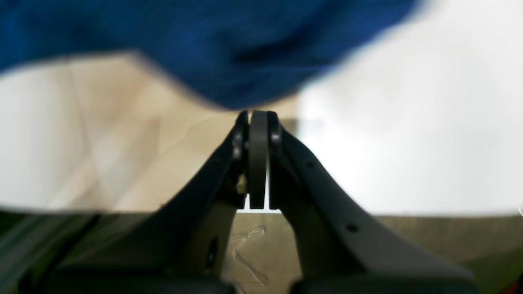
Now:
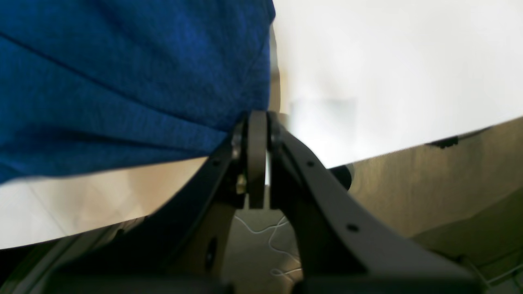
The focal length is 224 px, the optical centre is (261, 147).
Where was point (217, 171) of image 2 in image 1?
on the gripper
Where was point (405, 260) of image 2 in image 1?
on the gripper
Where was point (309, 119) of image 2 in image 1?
[382, 166]
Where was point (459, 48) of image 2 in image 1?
[522, 144]
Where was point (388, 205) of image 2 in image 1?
hidden
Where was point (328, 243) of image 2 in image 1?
on the gripper
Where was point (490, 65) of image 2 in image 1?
out of view
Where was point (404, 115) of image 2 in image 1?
[460, 185]
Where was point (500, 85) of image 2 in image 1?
out of view
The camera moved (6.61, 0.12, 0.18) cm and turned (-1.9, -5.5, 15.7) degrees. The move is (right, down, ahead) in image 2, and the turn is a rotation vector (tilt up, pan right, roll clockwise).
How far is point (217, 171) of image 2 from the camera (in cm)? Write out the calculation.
In image 1: it moves with the camera, so can't triangulate
Depth ≈ 8.0 cm
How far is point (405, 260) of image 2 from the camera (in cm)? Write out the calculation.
In image 1: it moves with the camera, so can't triangulate
Depth ≈ 4.8 cm
